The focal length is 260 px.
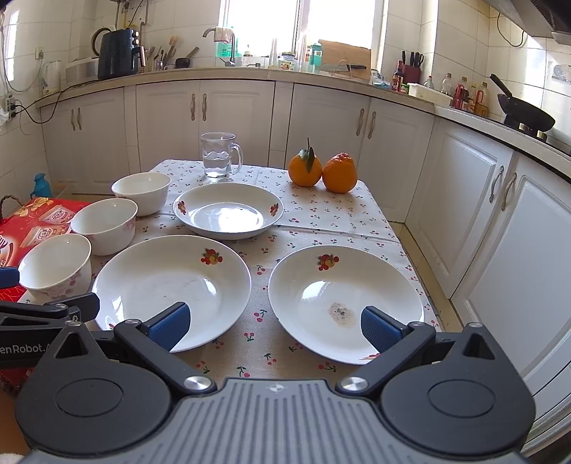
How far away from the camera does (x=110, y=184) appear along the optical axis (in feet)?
4.769

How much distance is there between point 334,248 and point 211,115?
3.821ft

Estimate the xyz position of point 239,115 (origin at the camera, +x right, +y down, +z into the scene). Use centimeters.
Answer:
(-18.3, -65.4, 122.1)

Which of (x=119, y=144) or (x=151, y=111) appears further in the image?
(x=119, y=144)

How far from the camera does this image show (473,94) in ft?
3.695

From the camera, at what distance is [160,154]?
52.89 inches

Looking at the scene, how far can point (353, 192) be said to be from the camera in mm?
630

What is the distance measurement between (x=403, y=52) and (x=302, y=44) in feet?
2.207

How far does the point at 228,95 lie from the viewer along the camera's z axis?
1160 millimetres

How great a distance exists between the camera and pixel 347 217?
0.514m

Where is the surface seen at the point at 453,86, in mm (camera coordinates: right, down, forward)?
(1094, -981, 1144)

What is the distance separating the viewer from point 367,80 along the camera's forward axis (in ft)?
4.554

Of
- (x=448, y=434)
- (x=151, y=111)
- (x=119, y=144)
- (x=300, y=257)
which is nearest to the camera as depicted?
(x=448, y=434)

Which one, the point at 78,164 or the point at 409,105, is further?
the point at 78,164

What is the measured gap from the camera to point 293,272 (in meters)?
0.333

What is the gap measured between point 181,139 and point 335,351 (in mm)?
1366

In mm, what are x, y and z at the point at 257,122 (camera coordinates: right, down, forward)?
(-93, -620, 1238)

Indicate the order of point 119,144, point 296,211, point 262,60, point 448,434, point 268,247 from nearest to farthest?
point 448,434 → point 268,247 → point 296,211 → point 119,144 → point 262,60

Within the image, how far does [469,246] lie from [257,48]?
67.24 inches

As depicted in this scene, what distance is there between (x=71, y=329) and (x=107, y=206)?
1.251 ft

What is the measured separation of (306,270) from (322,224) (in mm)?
161

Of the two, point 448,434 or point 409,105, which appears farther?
point 409,105

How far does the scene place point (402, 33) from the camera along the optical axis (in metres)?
1.225
